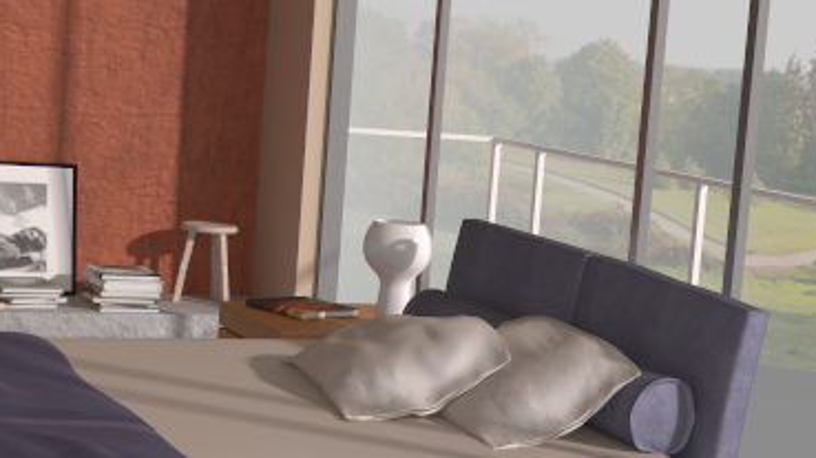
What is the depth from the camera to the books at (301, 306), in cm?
649.2
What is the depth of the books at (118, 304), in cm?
816.1
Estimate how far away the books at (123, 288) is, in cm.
815.1
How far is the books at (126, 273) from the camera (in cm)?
814.8
